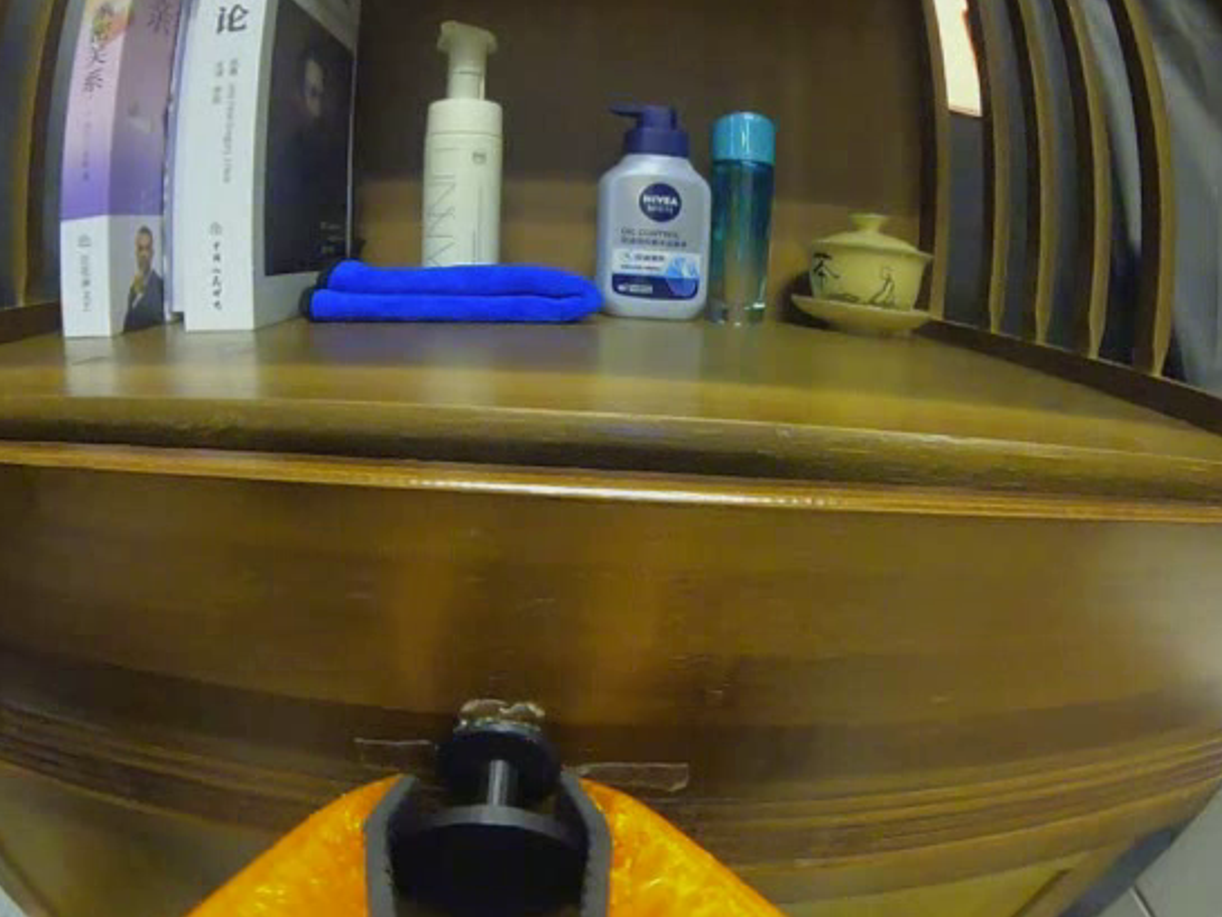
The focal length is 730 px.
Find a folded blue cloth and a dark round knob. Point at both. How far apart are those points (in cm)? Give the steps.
Folded blue cloth: pixel (454, 292), depth ≈ 32.9 cm
Dark round knob: pixel (492, 832), depth ≈ 11.6 cm
Gap in the image plane ≈ 18.0 cm
Depth gap = 32.9 - 11.6 = 21.3 cm
Straight-line distance = √(gap in the image plane² + depth gap²) = √(18.0² + 21.3²) = 27.9 cm
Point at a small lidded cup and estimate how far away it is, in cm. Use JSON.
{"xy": [866, 272], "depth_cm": 37.4}
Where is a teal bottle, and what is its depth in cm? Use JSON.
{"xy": [741, 211], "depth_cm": 36.2}
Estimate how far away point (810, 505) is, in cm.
13.7
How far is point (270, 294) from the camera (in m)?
0.31
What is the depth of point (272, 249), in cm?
30.8
